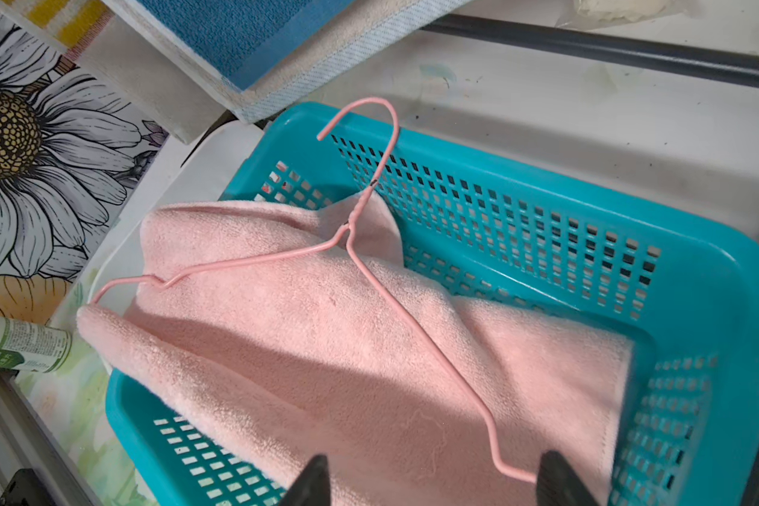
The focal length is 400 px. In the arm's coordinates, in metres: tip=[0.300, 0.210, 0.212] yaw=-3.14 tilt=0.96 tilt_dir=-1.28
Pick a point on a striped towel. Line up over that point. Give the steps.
Striped towel: at (64, 5)
Going straight down, the gripper lands at: (552, 455)
Offset right in the image ≈ -0.257 m
Offset up in the image ≈ 0.246 m
Image right, in the arm's axes = (cos(yaw), sin(yaw)) = (cos(-3.14), sin(-3.14)) = (-1.000, -0.002)
Image up, in the arm's axes = (-sin(yaw), cos(yaw)) = (0.002, -1.000)
Move = offset right · image right + offset up · image up = -0.257 · (-1.000, -0.002) + 0.246 · (0.002, -1.000) = (0.257, -0.245) m
New position = tip + move = (0.300, 0.210) + (0.257, -0.245) = (0.557, -0.035) m
Length of the move = √(0.257² + (-0.245)²) = 0.355 m
Lined up to begin with (within 0.02 m)? 0.355 ≥ 0.02, so no
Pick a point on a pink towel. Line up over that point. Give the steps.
Pink towel: at (276, 352)
Going straight down, the gripper lands at: (552, 455)
Offset right in the image ≈ -0.177 m
Offset up in the image ≈ 0.059 m
Image right, in the arm's axes = (cos(yaw), sin(yaw)) = (cos(-3.14), sin(-3.14)) = (-1.000, -0.002)
Image up, in the arm's axes = (-sin(yaw), cos(yaw)) = (0.002, -1.000)
Move = offset right · image right + offset up · image up = -0.177 · (-1.000, -0.002) + 0.059 · (0.002, -1.000) = (0.177, -0.059) m
New position = tip + move = (0.300, 0.210) + (0.177, -0.059) = (0.477, 0.151) m
Length of the move = √(0.177² + (-0.059)²) = 0.187 m
Lined up to begin with (within 0.02 m)? 0.187 ≥ 0.02, so no
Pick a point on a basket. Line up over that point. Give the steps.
Basket: at (521, 236)
Going straight down, the gripper lands at: (552, 455)
Offset right in the image ≈ 0.001 m
Offset up in the image ≈ 0.122 m
Image right, in the arm's axes = (cos(yaw), sin(yaw)) = (cos(-3.14), sin(-3.14)) = (-1.000, -0.002)
Image up, in the arm's axes = (-sin(yaw), cos(yaw)) = (0.002, -1.000)
Move = offset right · image right + offset up · image up = 0.001 · (-1.000, -0.002) + 0.122 · (0.002, -1.000) = (-0.001, -0.122) m
New position = tip + move = (0.300, 0.210) + (-0.001, -0.122) = (0.299, 0.088) m
Length of the move = √((-0.001)² + (-0.122)²) = 0.122 m
Lined up to begin with (within 0.02 m)? 0.122 ≥ 0.02, so no
